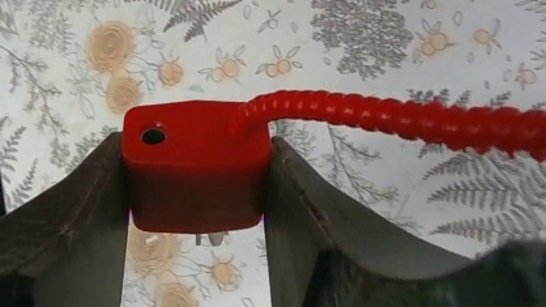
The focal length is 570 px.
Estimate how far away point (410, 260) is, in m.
0.07
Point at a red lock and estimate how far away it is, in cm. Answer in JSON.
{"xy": [197, 169], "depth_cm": 12.4}
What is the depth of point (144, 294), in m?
0.37
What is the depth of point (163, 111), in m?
0.13
